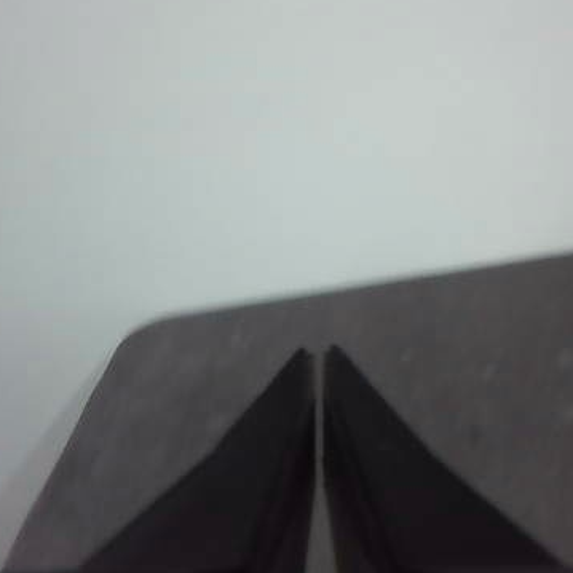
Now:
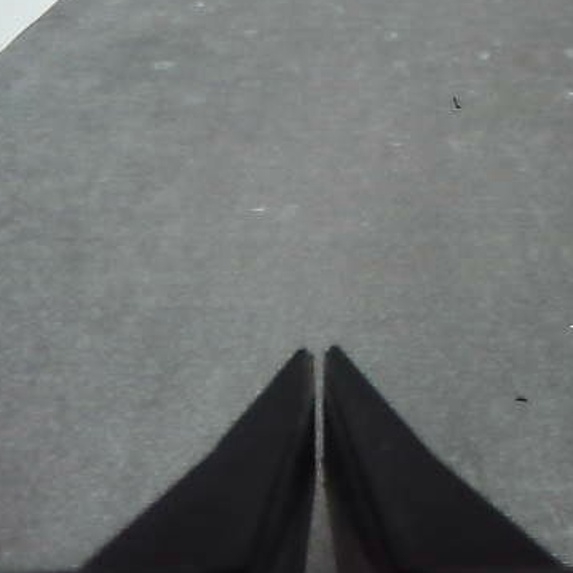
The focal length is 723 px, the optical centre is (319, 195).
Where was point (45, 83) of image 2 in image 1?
[119, 465]
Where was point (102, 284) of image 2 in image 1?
out of view
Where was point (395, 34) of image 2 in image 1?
[410, 353]
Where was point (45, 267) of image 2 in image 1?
out of view
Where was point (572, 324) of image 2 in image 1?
out of view
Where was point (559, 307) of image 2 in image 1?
out of view
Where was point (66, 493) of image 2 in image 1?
out of view
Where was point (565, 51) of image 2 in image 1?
[560, 355]
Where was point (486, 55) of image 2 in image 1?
[492, 370]
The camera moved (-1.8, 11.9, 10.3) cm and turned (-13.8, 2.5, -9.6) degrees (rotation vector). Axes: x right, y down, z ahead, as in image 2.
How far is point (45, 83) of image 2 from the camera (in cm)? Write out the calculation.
Match in image 1: (119, 465)
Lens distortion: small
Without the rotation = (119, 465) rotated by (13.8, -2.5, 9.6) degrees = (69, 245)
Parallax in y = 245 - 83 = 162 px
Pixels from centre = 245 - 195 = 50 px
Depth = (focal length * move down - pixels from centre * move ahead) / parallax = (723 * 11.9 - 50 * 10.3) / 162 = (8603.7 - 515) / 162 = 8088.7 / 162 = 49.9 cm
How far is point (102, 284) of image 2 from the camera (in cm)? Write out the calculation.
Match in image 1: out of view, so can't triangulate
Depth by eye: about 32.3 cm
